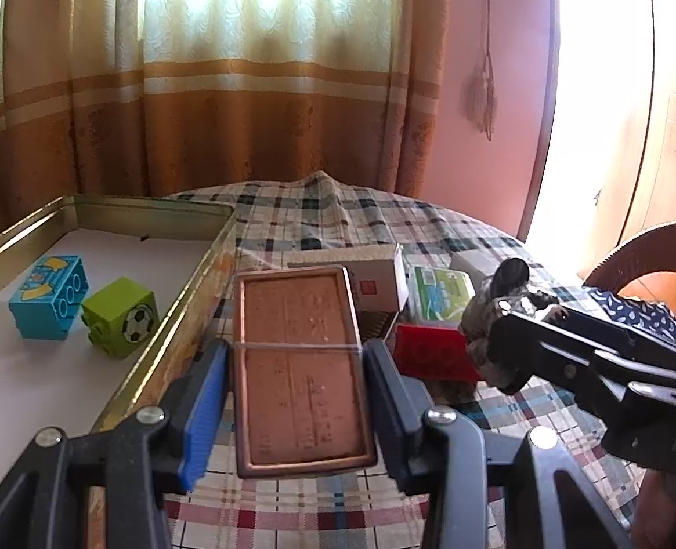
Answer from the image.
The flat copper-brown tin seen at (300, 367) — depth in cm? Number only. 10.9
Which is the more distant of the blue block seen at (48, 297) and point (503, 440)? blue block seen at (48, 297)
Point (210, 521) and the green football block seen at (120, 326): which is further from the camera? green football block seen at (120, 326)
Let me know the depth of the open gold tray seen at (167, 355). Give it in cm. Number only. 15.6
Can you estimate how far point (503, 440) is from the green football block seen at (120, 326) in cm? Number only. 19.4
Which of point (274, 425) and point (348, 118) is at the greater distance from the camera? point (348, 118)
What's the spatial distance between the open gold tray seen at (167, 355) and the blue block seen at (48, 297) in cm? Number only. 10.2
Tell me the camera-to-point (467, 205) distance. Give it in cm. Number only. 100.2
